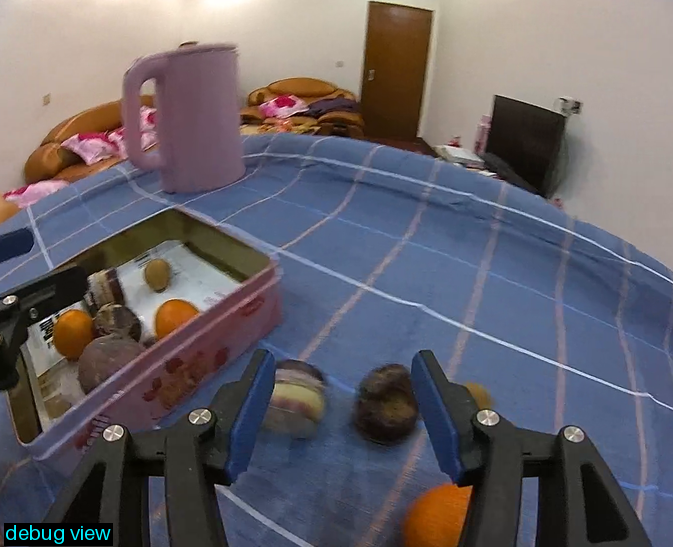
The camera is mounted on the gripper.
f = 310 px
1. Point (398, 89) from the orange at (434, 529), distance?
4511 mm
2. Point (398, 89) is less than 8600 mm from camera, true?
yes
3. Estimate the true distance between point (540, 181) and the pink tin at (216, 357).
1634 mm
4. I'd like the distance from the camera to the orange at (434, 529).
88 mm
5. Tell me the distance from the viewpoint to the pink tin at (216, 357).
171 mm
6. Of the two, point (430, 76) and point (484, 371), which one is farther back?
point (430, 76)
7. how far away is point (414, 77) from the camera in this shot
3549 mm
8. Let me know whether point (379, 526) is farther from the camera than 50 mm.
yes
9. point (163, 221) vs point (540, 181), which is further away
point (540, 181)
